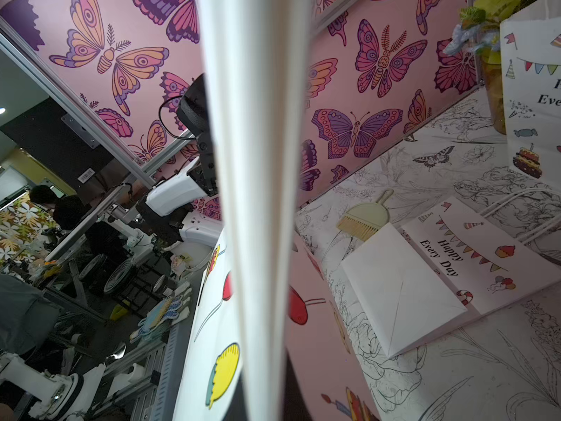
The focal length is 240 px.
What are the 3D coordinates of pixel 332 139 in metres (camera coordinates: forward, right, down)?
(0.789, 0.169, -0.219)

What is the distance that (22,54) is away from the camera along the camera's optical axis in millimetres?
524

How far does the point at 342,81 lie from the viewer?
0.706 metres

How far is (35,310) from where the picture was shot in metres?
1.879

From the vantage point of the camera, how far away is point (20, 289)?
1853 millimetres

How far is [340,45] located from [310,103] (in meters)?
0.157

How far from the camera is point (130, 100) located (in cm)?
62.9

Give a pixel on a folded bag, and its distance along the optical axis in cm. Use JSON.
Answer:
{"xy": [445, 277], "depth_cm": 44.0}

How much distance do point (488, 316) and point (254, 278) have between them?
1.530ft

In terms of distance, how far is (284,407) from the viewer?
60mm

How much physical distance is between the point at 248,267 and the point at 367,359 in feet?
1.502

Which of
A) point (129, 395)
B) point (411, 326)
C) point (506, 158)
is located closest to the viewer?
point (411, 326)

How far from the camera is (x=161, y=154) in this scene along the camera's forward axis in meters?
0.694

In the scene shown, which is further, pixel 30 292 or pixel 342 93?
pixel 30 292

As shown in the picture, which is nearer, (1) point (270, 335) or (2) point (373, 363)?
(1) point (270, 335)

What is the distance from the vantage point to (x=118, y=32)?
0.557m

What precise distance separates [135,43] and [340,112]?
0.593 metres

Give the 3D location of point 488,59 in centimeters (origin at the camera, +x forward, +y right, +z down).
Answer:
(48.4, 40.5, -27.5)
